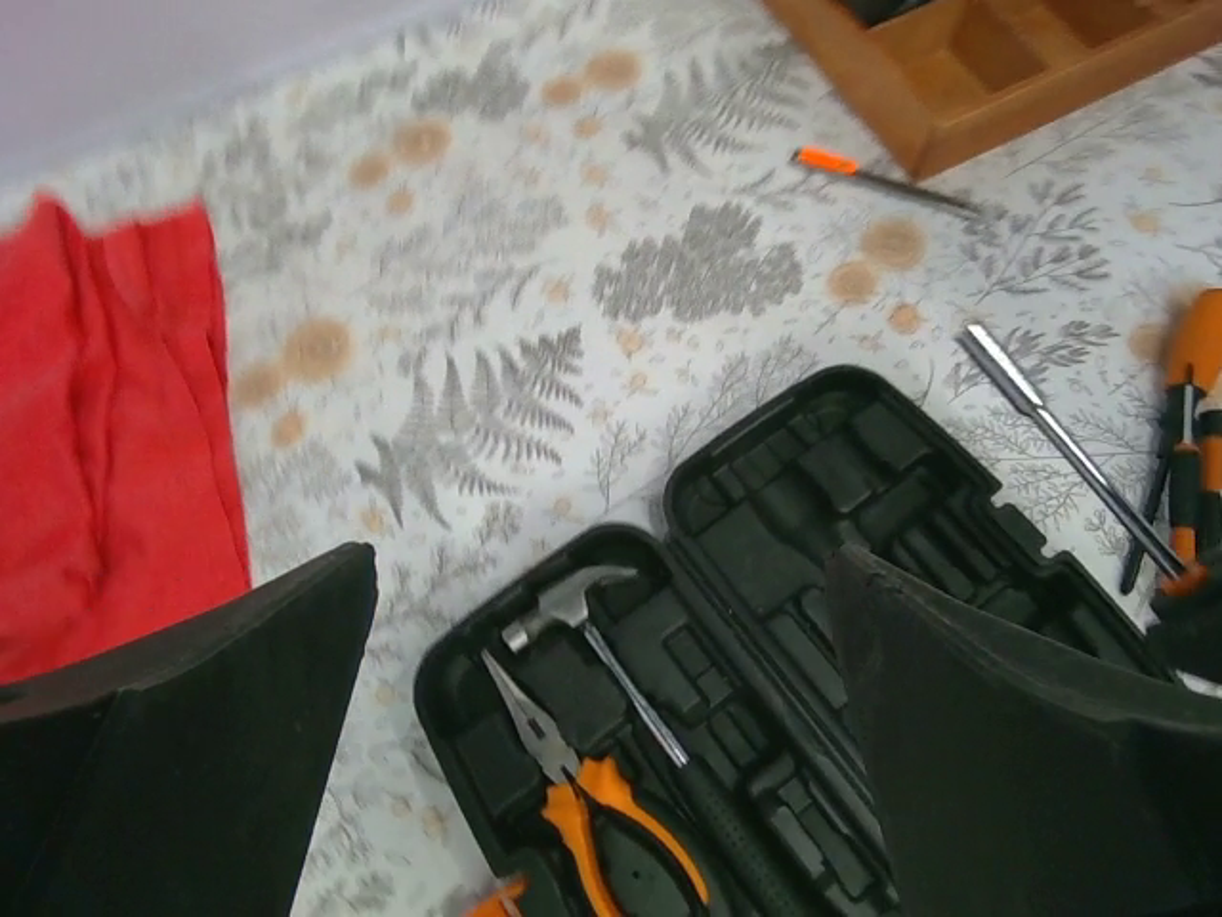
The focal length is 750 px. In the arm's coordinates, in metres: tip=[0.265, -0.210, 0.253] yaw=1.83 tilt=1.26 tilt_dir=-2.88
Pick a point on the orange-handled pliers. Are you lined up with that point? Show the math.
Orange-handled pliers: pixel (579, 782)
Where the gripper would land if lowered straight down: (614, 680)
Error right in the picture: about -0.017 m
Error up in the picture: about -0.044 m
Picture right, in the arm's axes = (cos(yaw), sin(yaw)) = (cos(1.83), sin(1.83)) = (-0.256, 0.967)
Picture up, in the arm's axes = (-sin(yaw), cos(yaw)) = (-0.967, -0.256)
Move = error right * picture right + error up * picture up = -0.017 * (-0.256, 0.967) + (-0.044) * (-0.967, -0.256) = (0.047, -0.005) m
Target = tip + move = (0.265, -0.210) + (0.047, -0.005) = (0.312, -0.215) m
Length of the move = sqrt(0.047^2 + (-0.005)^2) = 0.047 m
Lined up (within 0.02 m)? 0.047 >= 0.02, so no
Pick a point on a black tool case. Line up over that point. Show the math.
Black tool case: pixel (718, 629)
Where the gripper would land if lowered straight down: (614, 680)
Error right in the picture: about 0.050 m
Error up in the picture: about 0.023 m
Picture right, in the arm's axes = (cos(yaw), sin(yaw)) = (cos(1.83), sin(1.83)) = (-0.256, 0.967)
Picture up, in the arm's axes = (-sin(yaw), cos(yaw)) = (-0.967, -0.256)
Move = error right * picture right + error up * picture up = 0.050 * (-0.256, 0.967) + 0.023 * (-0.967, -0.256) = (-0.035, 0.042) m
Target = tip + move = (0.265, -0.210) + (-0.035, 0.042) = (0.230, -0.168) m
Length of the move = sqrt((-0.035)^2 + 0.042^2) = 0.055 m
Lined up to begin with (within 0.02 m)? 0.055 >= 0.02, so no
